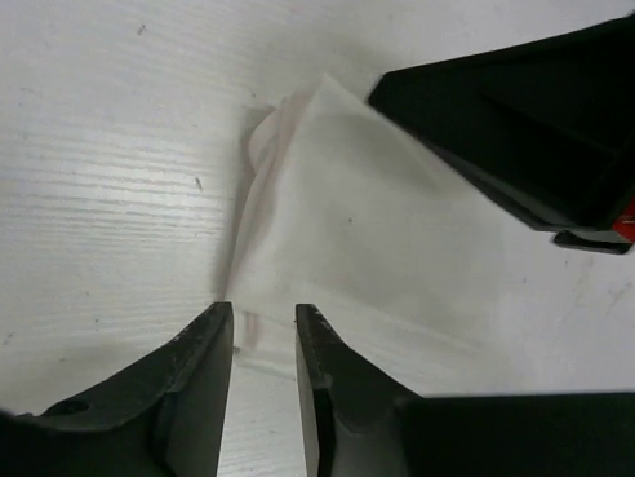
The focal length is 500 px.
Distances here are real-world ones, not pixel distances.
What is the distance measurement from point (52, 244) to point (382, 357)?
0.169 m

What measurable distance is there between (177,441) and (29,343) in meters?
0.118

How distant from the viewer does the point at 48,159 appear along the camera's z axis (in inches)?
6.85

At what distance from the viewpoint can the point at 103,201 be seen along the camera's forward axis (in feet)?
0.606

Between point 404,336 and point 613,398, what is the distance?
245 mm

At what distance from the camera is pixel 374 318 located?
0.862 feet

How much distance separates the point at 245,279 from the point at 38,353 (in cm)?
8.6

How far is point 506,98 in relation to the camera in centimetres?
17.8

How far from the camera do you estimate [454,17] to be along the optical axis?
0.326 m

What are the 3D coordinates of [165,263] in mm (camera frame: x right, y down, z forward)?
(-61, 10, 197)

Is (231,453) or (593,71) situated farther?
(231,453)

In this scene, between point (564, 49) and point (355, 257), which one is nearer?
point (564, 49)

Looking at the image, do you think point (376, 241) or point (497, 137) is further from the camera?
point (376, 241)

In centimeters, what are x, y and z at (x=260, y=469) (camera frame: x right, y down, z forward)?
(-2.5, 10.1, 21.4)

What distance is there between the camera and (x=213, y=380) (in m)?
0.117

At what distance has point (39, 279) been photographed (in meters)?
0.169

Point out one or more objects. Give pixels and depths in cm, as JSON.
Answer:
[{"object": "clothes", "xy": [377, 239], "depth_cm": 26.8}, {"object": "desk", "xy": [41, 136], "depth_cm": 17.3}]

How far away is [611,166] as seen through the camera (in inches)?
6.51
